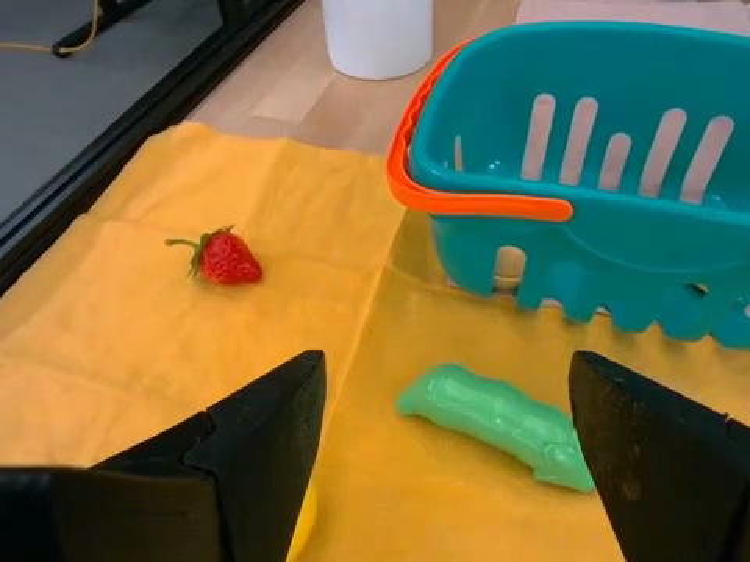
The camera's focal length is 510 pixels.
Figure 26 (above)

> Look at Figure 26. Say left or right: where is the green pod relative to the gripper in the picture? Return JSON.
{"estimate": "right"}
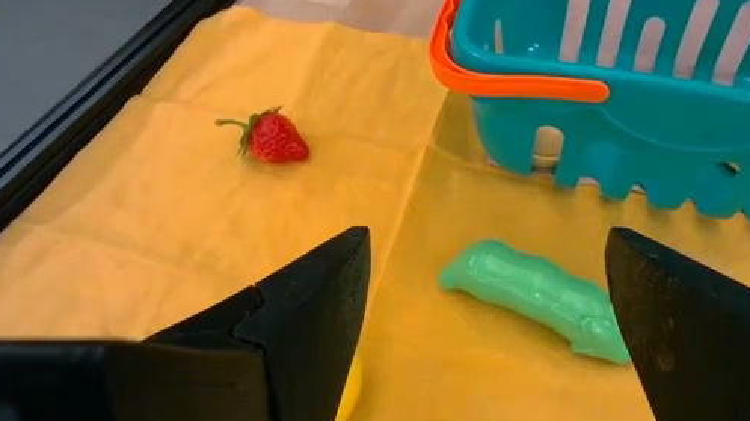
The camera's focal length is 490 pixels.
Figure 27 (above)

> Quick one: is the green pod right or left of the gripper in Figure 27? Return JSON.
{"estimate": "right"}
